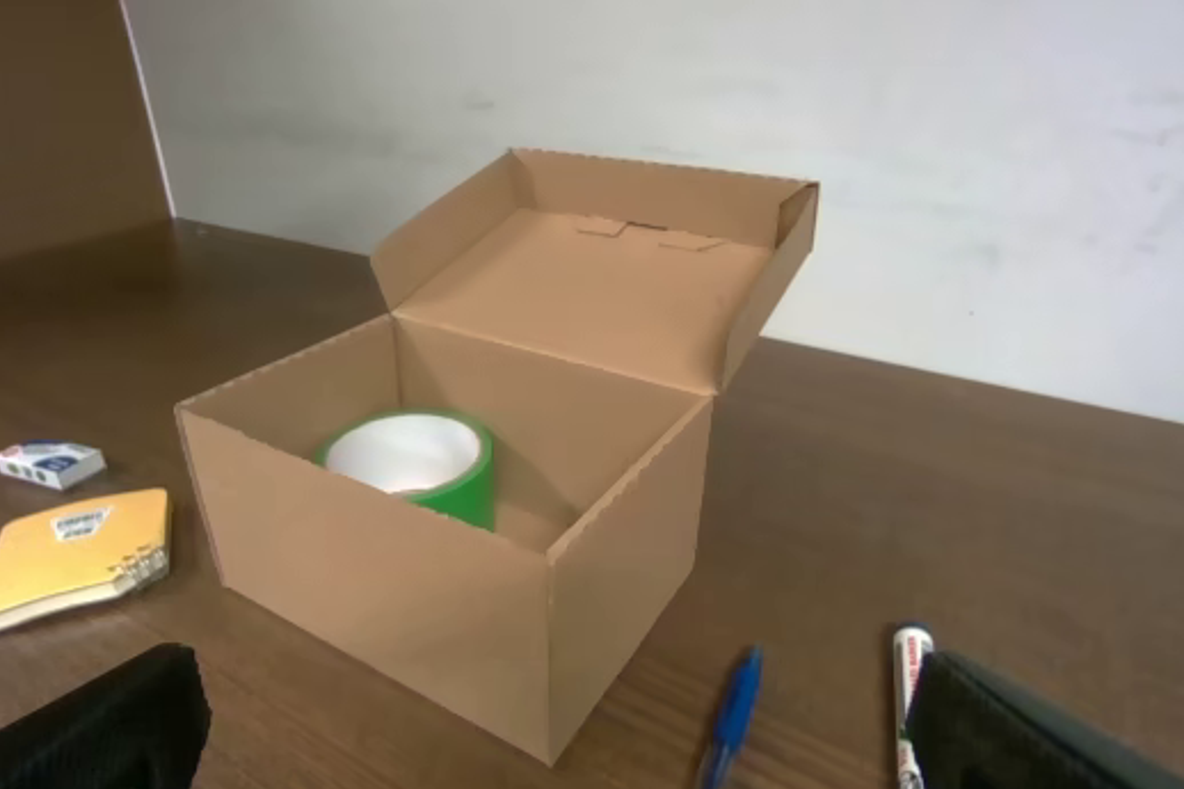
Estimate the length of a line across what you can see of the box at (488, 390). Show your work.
Physical span ≈ 29.6 cm
Endpoints: (344, 651), (615, 161)
Span in the image = sqrt((615 - 344)^2 + (651 - 161)^2) = 560 px
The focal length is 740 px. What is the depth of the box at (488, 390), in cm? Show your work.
Distance from the camera = focal length * physical span / span in the image = 740 * 29.6 / 560 = 39.1 cm
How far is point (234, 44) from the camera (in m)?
0.808
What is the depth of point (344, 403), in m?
0.392
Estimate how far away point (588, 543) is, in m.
0.251
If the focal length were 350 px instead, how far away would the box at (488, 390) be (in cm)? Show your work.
Distance from the camera = focal length * physical span / span in the image = 350 * 29.6 / 560 = 18.5 cm
